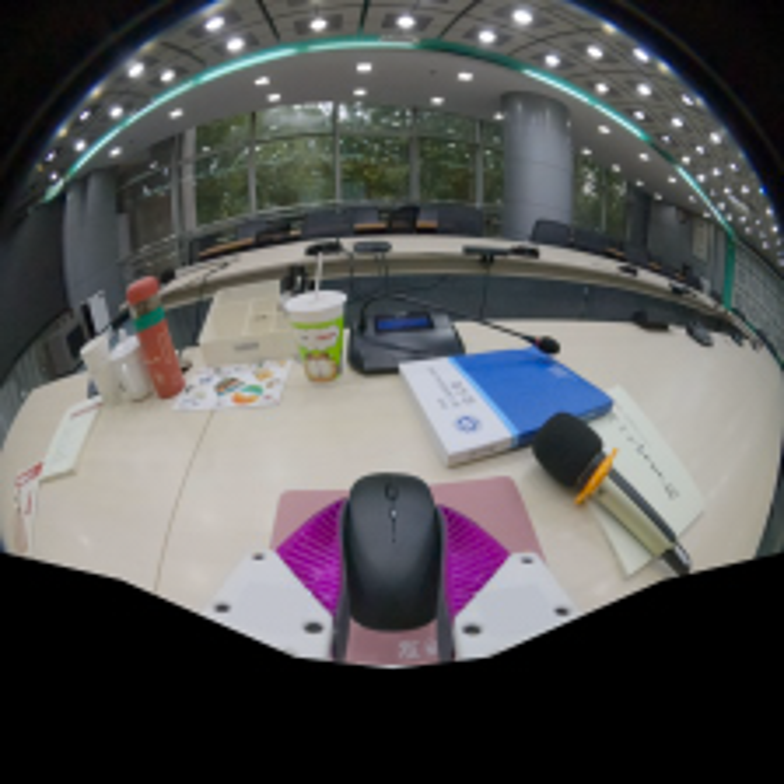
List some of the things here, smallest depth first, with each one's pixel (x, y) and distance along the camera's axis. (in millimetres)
black conference microphone: [568, 449], 277 mm
red thermos bottle: [145, 306], 364 mm
blue and white book: [488, 404], 397 mm
green and white cup: [316, 320], 409 mm
colorful sticker sheet: [229, 386], 481 mm
black conference microphone: [547, 344], 486 mm
beige storage box: [246, 323], 553 mm

